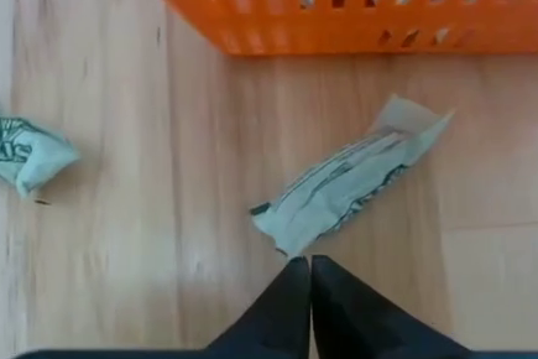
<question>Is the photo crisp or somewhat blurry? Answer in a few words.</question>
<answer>Somewhat blurry</answer>
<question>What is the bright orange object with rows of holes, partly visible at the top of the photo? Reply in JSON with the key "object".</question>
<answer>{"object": "plastic basket"}</answer>
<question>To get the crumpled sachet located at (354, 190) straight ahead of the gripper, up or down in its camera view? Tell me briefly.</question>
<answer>Move up in the image.</answer>
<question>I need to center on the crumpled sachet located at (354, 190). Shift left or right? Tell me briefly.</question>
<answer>Right for the crumpled sachet located at (354, 190).</answer>
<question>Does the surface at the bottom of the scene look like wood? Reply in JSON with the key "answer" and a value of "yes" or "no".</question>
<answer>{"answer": "yes"}</answer>
